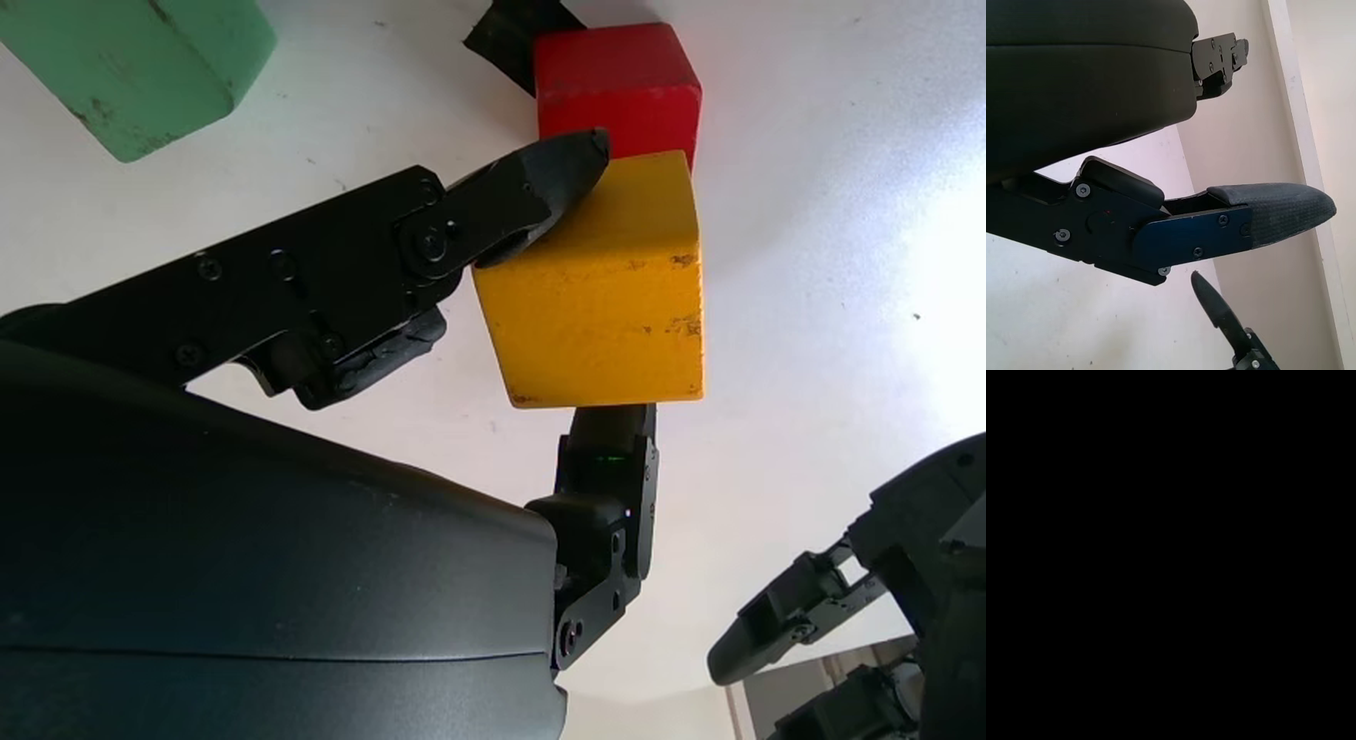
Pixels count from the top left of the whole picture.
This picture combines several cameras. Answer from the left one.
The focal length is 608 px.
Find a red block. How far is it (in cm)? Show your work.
Position in the image: (616, 91)
Opposite edges: (537, 97), (701, 97)
Size in the image = 701 - 537 = 164 px
Physical size ≈ 4.5 cm
Distance = focal length × physical size / size in the image = 608 × 4.5 / 164 = 16.7 cm
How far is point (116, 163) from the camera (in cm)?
23.9
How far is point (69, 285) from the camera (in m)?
0.285
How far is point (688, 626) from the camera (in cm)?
59.0
